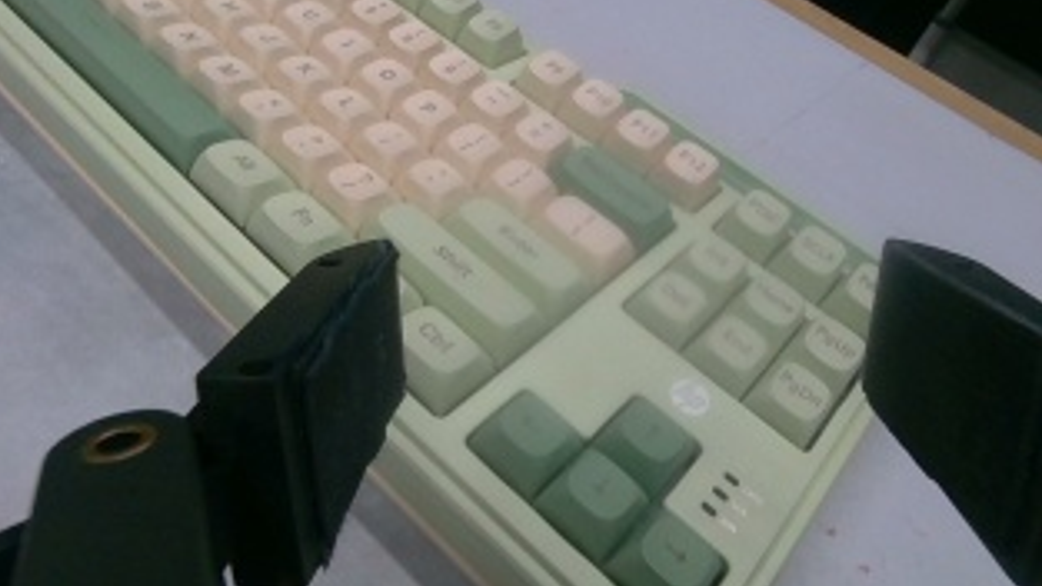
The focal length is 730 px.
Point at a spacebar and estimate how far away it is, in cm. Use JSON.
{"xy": [134, 81], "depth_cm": 19.2}
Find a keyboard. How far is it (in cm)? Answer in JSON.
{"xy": [301, 104], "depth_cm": 20.8}
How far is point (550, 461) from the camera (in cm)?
14.9
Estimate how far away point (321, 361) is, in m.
0.073
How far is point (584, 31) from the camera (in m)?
0.348
